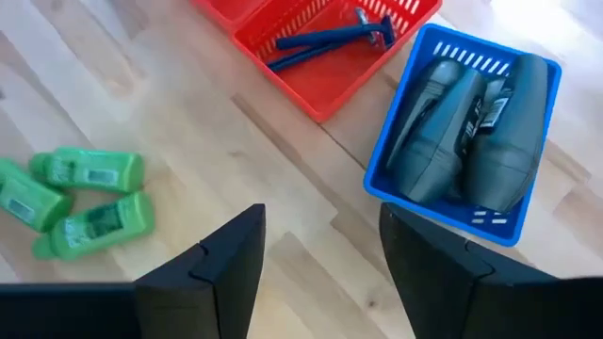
**Does dragging the blue basket near (x=488, y=56) leftward take it away from the middle of the image?**
no

**If the blue basket near (x=488, y=56) were shoved to the right across the picture, would it head toward the middle or the edge?**
the edge

